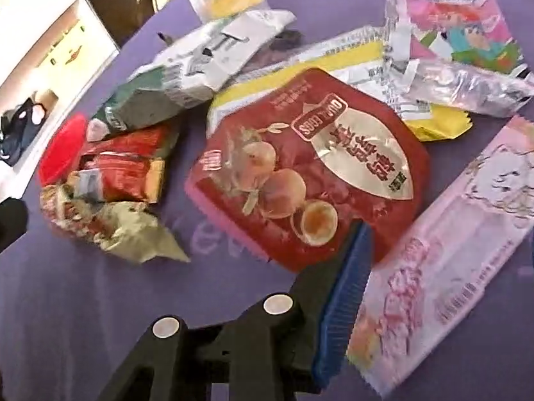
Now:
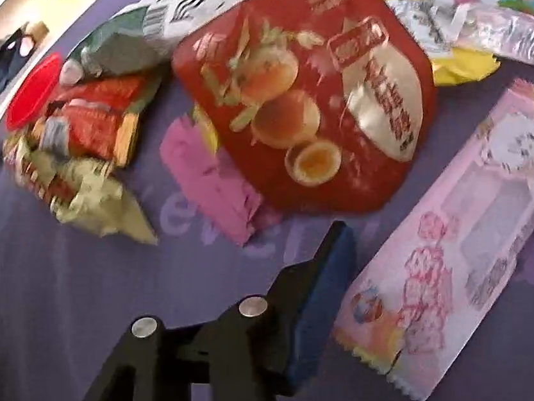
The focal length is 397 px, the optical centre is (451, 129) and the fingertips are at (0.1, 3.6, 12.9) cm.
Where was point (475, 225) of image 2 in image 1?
[454, 253]
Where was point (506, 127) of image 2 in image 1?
[493, 165]
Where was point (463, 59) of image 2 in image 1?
[437, 118]
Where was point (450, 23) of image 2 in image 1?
[401, 77]
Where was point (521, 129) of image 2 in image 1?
[506, 167]
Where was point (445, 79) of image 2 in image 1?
[423, 137]
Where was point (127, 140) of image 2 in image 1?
[155, 181]
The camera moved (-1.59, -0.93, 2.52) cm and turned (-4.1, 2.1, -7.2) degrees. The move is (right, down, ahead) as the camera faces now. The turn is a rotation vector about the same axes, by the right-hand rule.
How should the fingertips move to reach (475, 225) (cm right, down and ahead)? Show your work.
Same point in image 1: (454, 253)
Lens distortion: small
Without the rotation = (454, 253) rotated by (4.1, -2.1, 7.2) degrees = (426, 221)
Disparity in x = 426 − 475 = -49 px
Pixels from centre = 426 − 451 = -25 px
Depth = (focal length × move right − pixels from centre × move ahead) ÷ disparity = (397 × (-1.59) − (-25) × 2.52) ÷ (-49) = (-631.23 − (-63)) ÷ (-49) = -568.23 ÷ (-49) = 11.6 cm
Right of the camera = (x − centre x) × depth ÷ focal length = (475 − 451) × 11.6 ÷ 397 = 0.7 cm
Down from the camera = (y − centre y) × depth ÷ focal length = (225 − 129) × 11.6 ÷ 397 = 2.8 cm
From the fingertips = (right, down, depth) − fingertips = (0.7, 2.8, 11.6) − (0.1, 3.6, 12.9) = (0.6, -0.8, -1.3) cm
Would closing now pinch that exact spot? maybe
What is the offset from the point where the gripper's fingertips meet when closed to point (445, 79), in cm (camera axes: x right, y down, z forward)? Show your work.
Same point in image 1: (423, 137)
Lens distortion: small
Without the rotation = (423, 137) rotated by (4.1, -2.1, 7.2) degrees = (409, 104)
Disparity in x = 409 − 445 = -36 px
Pixels from centre = 409 − 451 = -42 px
Depth = (focal length × move right − pixels from centre × move ahead) ÷ disparity = (397 × (-1.59) − (-42) × 2.52) ÷ (-36) = (-631.23 − (-105.84)) ÷ (-36) = -525.39 ÷ (-36) = 14.6 cm
Right of the camera = (x − centre x) × depth ÷ focal length = (445 − 451) × 14.6 ÷ 397 = -0.2 cm
Down from the camera = (y − centre y) × depth ÷ focal length = (79 − 129) × 14.6 ÷ 397 = -1.8 cm
From the fingertips = (right, down, depth) − fingertips = (-0.2, -1.8, 14.6) − (0.1, 3.6, 12.9) = (-0.3, -5.4, 1.7) cm
Would closing now pinch that exact spot? no
